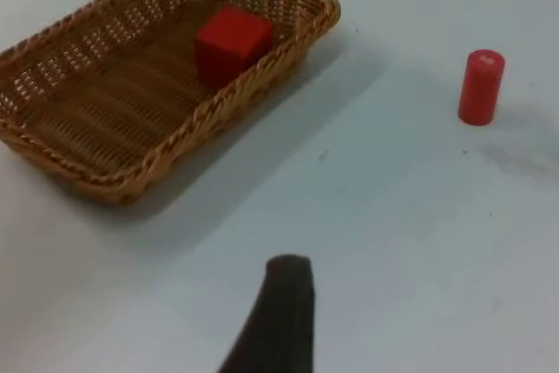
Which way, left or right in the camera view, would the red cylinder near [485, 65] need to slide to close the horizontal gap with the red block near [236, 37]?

left

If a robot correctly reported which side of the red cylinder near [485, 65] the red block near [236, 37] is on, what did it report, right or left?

left

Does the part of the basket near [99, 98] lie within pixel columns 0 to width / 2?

yes

